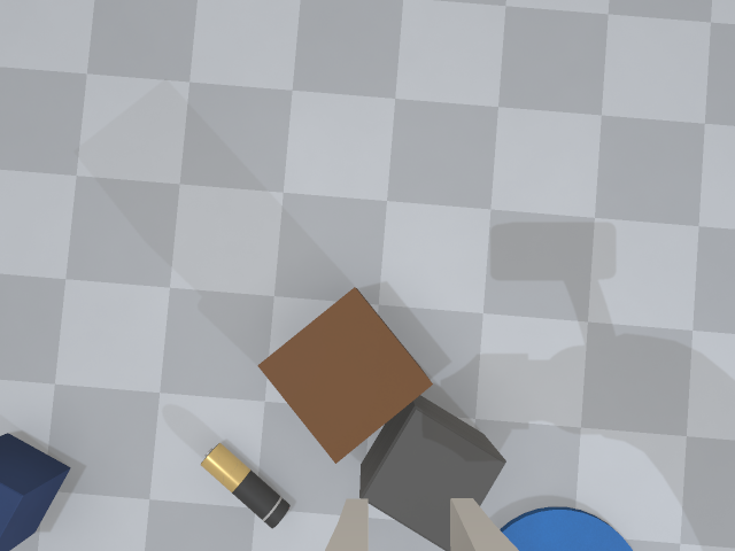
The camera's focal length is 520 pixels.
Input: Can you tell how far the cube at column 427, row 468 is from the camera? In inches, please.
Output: I'd estimate 9.0 in.
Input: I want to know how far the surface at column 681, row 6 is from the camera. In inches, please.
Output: Somewhere near 11.3 in.
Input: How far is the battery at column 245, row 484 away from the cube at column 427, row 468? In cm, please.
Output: My estimate is 9.7 cm.
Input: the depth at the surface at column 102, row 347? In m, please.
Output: It's roughly 0.279 m from the lens.
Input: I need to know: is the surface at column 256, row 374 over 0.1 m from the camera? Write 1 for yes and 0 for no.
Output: 1
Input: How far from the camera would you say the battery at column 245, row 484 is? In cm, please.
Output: The battery at column 245, row 484 sits about 26.3 cm away.
